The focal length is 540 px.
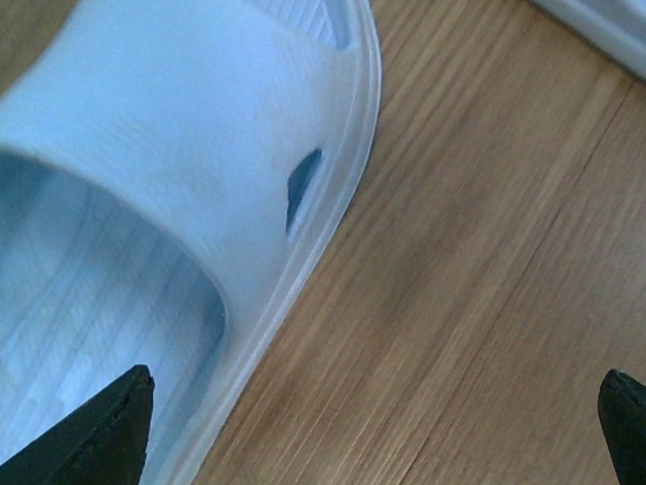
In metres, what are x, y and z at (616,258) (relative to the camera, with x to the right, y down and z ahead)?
(0.103, 0.005, 0.187)

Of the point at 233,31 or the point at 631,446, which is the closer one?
the point at 631,446

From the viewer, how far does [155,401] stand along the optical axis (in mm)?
165

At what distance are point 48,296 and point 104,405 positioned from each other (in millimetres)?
95

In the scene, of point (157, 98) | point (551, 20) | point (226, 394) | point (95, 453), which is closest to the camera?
point (95, 453)

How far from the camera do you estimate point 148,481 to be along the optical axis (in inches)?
6.33

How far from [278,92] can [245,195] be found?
3.0 cm

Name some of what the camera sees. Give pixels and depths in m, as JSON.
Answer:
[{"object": "strap", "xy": [156, 109], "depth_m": 0.129}]

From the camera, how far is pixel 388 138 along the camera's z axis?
0.19 metres

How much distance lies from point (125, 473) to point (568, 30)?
20.2 cm

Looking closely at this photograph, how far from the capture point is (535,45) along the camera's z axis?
197 mm

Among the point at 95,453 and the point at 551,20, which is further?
the point at 551,20

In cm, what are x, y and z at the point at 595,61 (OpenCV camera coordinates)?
(10.0, -6.6, 19.7)

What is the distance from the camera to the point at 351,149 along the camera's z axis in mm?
174

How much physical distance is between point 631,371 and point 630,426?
111 mm

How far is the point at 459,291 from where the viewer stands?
18.3cm

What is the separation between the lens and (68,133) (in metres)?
0.12

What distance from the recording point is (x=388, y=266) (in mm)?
183
